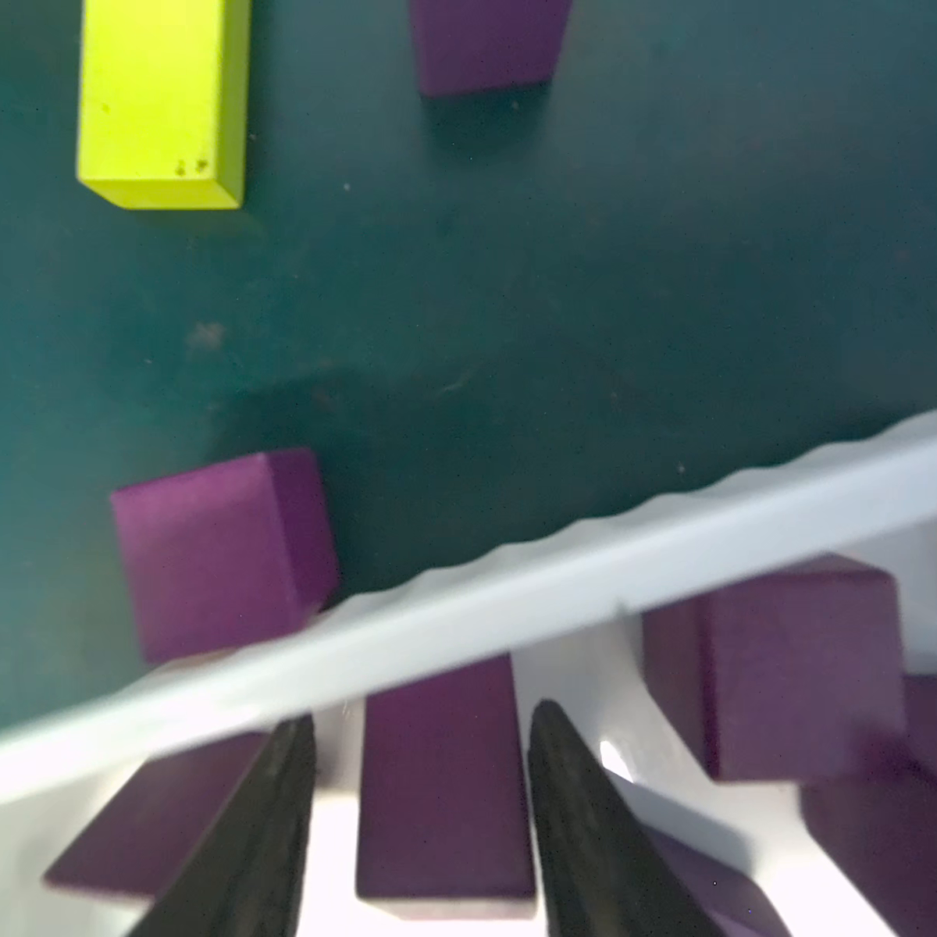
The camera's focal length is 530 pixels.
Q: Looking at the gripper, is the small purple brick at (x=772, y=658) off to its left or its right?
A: right
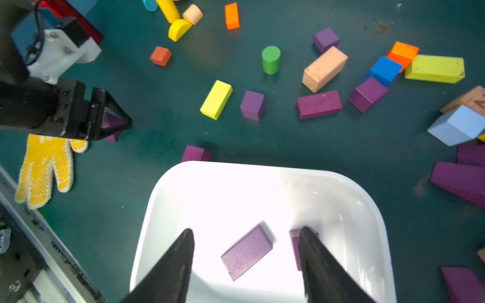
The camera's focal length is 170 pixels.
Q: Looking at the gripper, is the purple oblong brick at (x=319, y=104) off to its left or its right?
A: right
